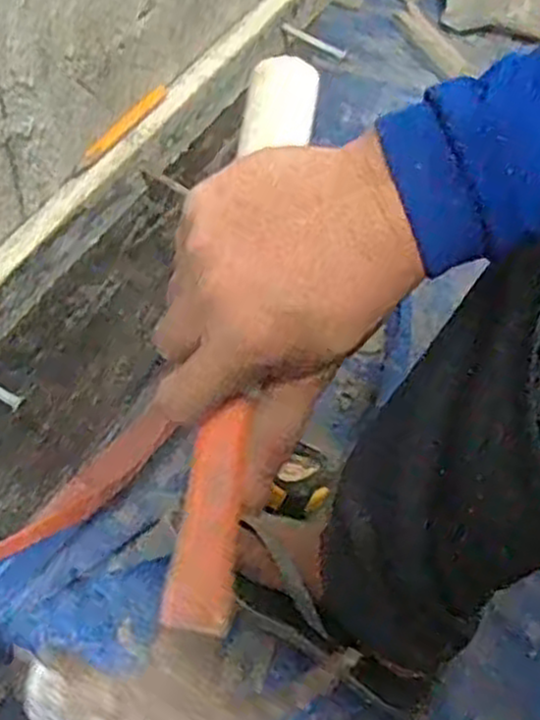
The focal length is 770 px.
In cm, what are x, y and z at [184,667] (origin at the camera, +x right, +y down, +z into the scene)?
(-3.3, 11.8, 28.9)

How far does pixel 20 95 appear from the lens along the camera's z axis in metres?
0.333

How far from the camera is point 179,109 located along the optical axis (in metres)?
0.454

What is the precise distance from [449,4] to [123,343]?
2.825ft

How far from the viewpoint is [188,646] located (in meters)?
0.292

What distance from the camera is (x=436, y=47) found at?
1.173 metres

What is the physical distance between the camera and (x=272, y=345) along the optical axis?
28.4 centimetres

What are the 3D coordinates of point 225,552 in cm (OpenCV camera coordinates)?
(-1.9, 7.8, 30.8)

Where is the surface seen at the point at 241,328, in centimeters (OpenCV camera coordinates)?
(-1.1, -1.2, 28.1)

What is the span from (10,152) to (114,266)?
0.183 metres

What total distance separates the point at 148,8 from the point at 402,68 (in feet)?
2.637

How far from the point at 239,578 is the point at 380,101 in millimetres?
707

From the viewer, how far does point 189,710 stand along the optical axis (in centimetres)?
28.3

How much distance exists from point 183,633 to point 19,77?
0.244m

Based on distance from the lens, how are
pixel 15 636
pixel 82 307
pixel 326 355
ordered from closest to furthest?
pixel 326 355, pixel 82 307, pixel 15 636

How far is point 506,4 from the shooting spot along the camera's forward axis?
1.122 metres

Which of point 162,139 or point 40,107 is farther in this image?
point 162,139

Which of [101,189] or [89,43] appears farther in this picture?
[101,189]

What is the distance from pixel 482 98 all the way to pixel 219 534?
0.228 meters

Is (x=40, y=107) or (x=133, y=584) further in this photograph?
(x=133, y=584)

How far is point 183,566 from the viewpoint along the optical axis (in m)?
0.303

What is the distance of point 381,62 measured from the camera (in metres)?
1.111

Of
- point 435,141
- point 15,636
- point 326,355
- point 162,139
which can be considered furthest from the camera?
point 15,636
